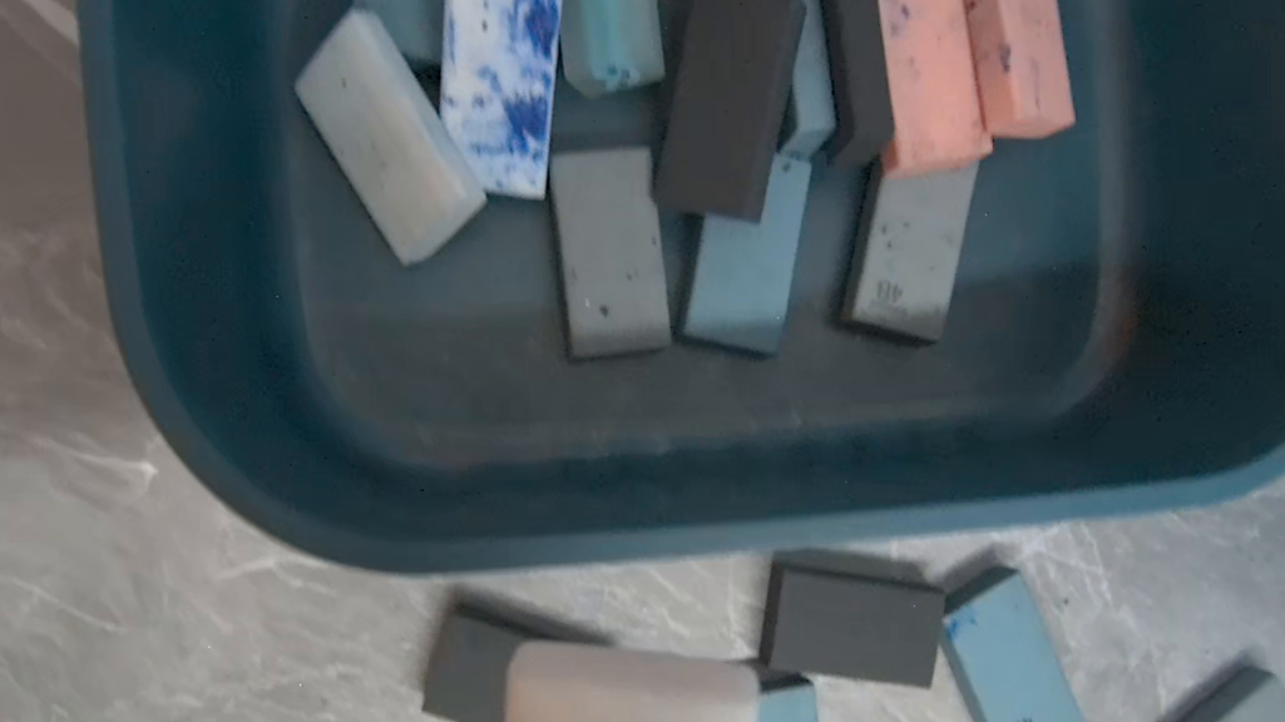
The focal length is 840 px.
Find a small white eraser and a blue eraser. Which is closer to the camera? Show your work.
Small white eraser: at (377, 123), depth ≈ 18.4 cm
Blue eraser: at (1004, 661), depth ≈ 22.1 cm
Compare the depths: 18.4 < 22.1
Answer: small white eraser
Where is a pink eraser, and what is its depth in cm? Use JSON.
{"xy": [929, 60], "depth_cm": 19.7}
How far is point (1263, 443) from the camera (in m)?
0.170
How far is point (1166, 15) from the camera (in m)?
0.213
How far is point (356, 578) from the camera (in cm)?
20.6
